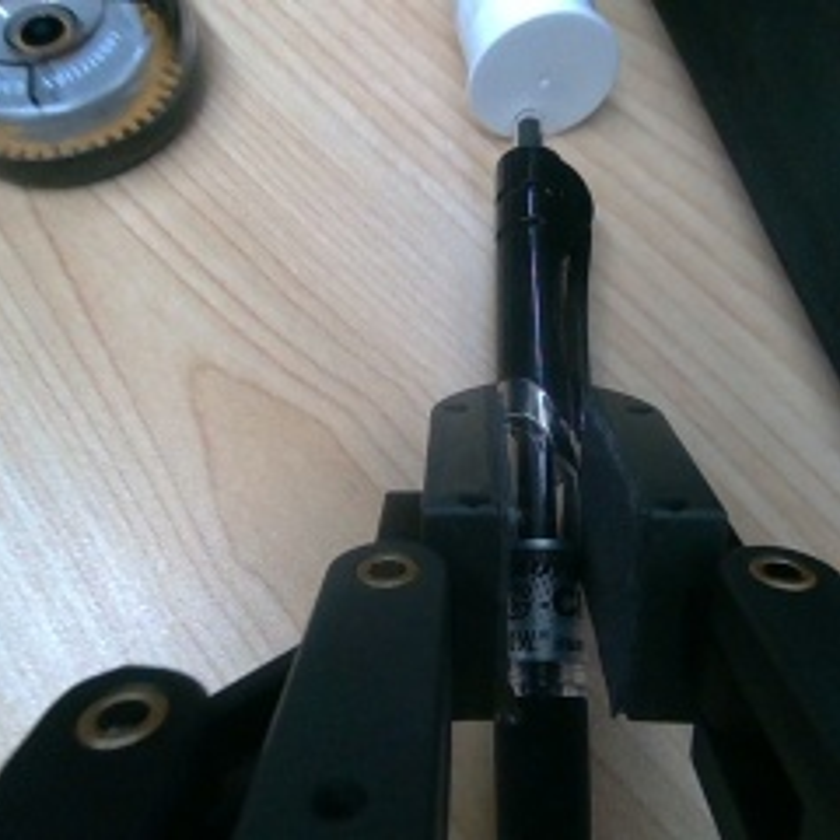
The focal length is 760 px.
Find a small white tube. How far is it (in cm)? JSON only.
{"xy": [530, 57], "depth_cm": 12.6}
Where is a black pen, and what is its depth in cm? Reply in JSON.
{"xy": [537, 334], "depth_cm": 9.8}
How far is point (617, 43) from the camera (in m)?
0.13
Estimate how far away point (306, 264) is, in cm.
13.2
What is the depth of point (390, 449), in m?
0.12
